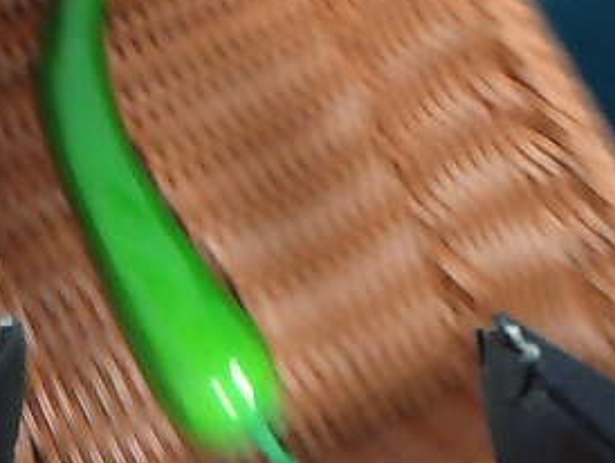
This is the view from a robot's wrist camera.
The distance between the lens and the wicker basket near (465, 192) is 11.7 inches.
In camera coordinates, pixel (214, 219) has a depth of 11.8 inches.
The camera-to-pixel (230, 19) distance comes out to 12.5 inches.
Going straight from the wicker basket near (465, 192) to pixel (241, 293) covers 2.8 inches.
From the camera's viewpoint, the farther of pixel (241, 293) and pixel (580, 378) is pixel (241, 293).
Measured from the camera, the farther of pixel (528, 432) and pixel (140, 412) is pixel (140, 412).
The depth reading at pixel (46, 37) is 11.5 inches.
